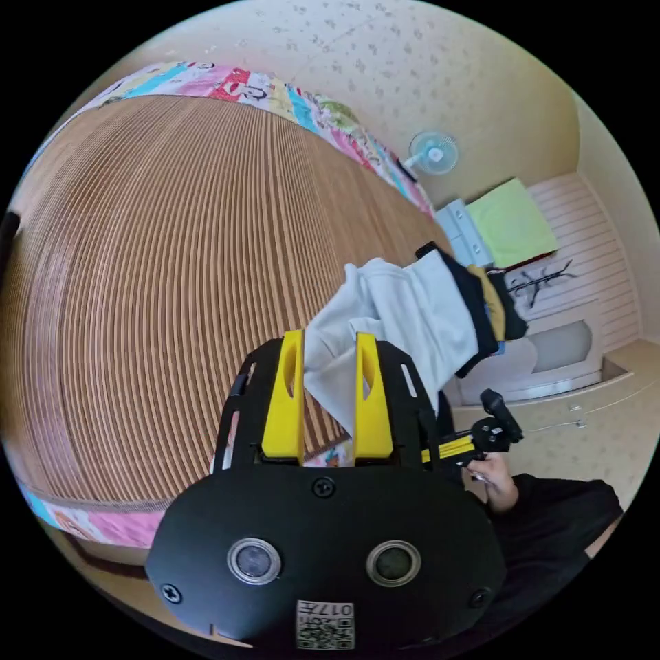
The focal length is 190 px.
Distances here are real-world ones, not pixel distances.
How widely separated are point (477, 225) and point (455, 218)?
29.9cm

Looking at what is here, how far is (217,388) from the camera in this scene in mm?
164

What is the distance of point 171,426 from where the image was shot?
0.13 m

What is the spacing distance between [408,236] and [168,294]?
2.407 ft

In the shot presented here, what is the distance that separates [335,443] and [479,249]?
2431 millimetres

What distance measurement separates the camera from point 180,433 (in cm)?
13.1

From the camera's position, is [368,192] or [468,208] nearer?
[368,192]

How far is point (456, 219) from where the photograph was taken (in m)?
1.73

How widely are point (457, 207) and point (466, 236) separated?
0.39 m

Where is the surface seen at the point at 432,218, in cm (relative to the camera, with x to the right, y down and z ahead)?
(69.3, -80.8, 108.2)

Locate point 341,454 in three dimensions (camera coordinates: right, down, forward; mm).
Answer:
(12, 154, 226)

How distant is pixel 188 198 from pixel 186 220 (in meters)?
0.04

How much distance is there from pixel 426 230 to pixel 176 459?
116.1 centimetres

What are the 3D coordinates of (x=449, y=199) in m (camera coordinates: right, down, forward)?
(1.398, -1.639, 1.708)

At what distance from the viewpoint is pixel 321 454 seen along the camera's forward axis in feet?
0.68

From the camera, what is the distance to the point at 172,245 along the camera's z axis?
0.16m

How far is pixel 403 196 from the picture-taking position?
808 mm

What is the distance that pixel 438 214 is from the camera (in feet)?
6.07

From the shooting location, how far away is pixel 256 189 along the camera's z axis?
25.1 cm
